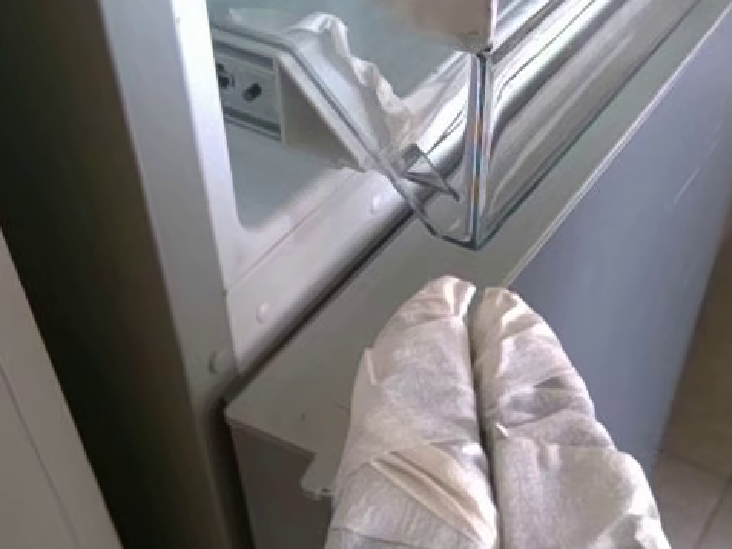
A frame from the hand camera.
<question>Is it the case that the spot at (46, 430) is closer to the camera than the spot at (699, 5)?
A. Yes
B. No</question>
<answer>A.</answer>
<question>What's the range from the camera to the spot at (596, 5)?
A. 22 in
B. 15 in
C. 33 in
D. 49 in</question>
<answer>A.</answer>
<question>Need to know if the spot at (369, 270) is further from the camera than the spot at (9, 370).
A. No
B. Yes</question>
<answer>B.</answer>
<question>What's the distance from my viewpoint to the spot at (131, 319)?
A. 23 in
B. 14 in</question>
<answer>B.</answer>
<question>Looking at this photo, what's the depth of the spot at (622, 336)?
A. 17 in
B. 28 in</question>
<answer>B.</answer>
